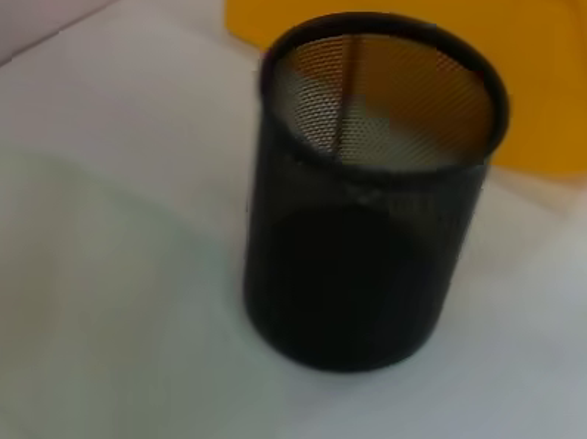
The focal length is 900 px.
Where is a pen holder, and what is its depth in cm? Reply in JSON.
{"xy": [362, 215], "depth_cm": 27.8}
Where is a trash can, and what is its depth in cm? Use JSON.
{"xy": [353, 282], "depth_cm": 29.9}
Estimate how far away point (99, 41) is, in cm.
44.7
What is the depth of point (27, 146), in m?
0.389
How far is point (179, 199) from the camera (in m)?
0.380
